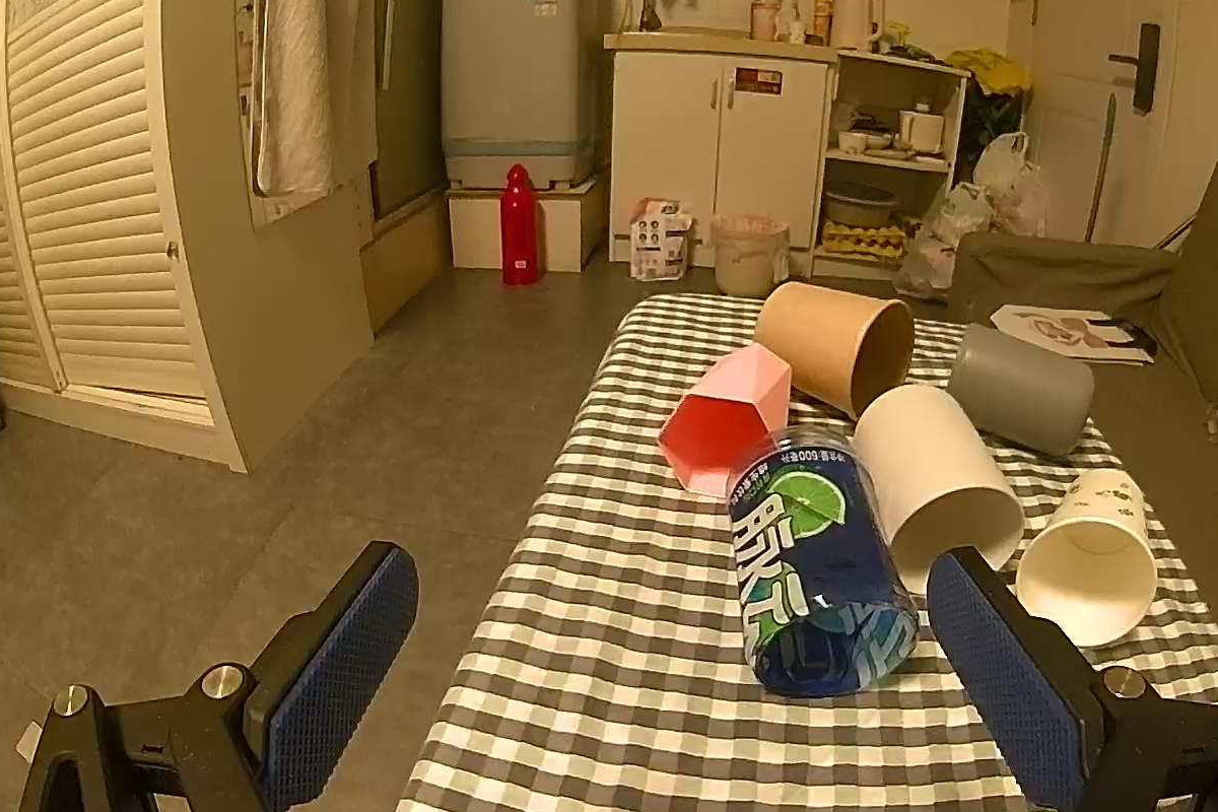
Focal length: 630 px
Compared with the white cup seen at (1085, 577), does the brown paper cup seen at (848, 348) have more room between it and the photo's top edge?
(1) no
(2) yes
Answer:
1
Someone behind the camera is looking at the white cup seen at (1085, 577). Which way should they turn their head to see the brown paper cup seen at (848, 348), left or right?
(1) right
(2) left
Answer:
2
Sorting objects by depth in ascending order, with depth measured from the camera, which comes last, the brown paper cup seen at (848, 348) or the white cup seen at (1085, 577)?
(1) the brown paper cup
(2) the white cup
Answer:
1
Which direction should a lid resting on the white cup seen at (1085, 577) be shifted in the image to cover the brown paper cup seen at (848, 348) instead, right or left?
(1) left
(2) right
Answer:
1
If a second camera were placed far out along the first camera's view direction, facing back at it, which object would it see as closer, the brown paper cup seen at (848, 348) or the white cup seen at (1085, 577)?
(1) the brown paper cup
(2) the white cup
Answer:
1
